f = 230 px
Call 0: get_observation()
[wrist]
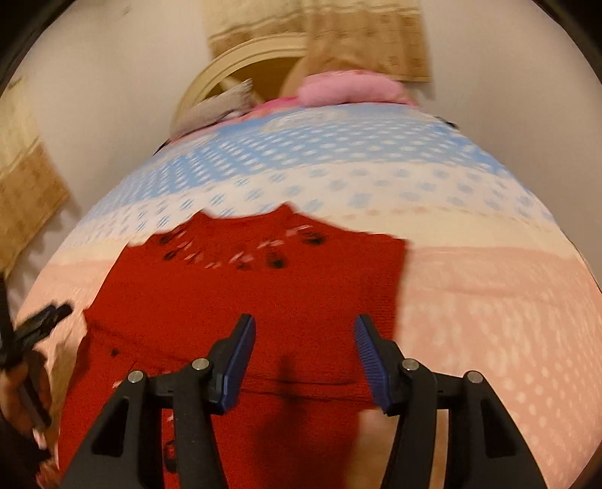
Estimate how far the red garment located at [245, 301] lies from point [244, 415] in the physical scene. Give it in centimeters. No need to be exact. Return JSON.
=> {"value_cm": 11}
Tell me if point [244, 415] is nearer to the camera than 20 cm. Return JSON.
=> {"value": true}
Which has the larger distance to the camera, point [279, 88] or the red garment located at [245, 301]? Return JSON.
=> {"value": "point [279, 88]"}
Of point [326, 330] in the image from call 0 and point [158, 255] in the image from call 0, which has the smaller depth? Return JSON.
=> {"value": "point [326, 330] in the image from call 0"}
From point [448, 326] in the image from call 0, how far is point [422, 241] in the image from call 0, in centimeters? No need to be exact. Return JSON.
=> {"value_cm": 11}
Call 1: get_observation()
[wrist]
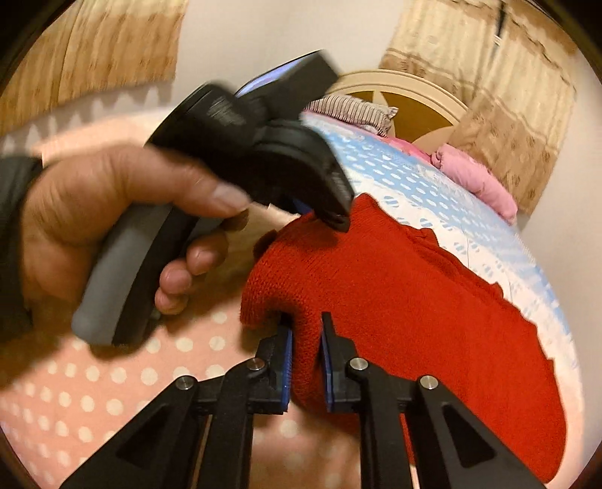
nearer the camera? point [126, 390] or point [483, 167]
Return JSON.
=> {"value": "point [126, 390]"}
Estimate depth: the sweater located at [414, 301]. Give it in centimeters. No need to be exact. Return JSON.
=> {"value_cm": 18}
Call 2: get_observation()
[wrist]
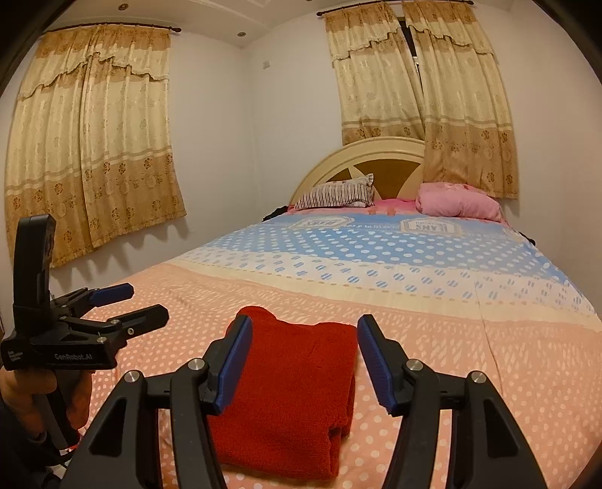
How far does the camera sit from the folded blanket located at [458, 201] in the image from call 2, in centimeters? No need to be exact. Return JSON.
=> {"value_cm": 111}
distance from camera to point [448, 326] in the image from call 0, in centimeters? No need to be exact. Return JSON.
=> {"value_cm": 16}
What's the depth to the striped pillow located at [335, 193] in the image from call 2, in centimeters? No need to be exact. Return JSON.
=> {"value_cm": 171}
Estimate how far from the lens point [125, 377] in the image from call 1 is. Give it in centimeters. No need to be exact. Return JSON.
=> {"value_cm": 9}
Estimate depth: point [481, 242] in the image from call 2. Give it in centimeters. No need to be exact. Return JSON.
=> {"value_cm": 71}
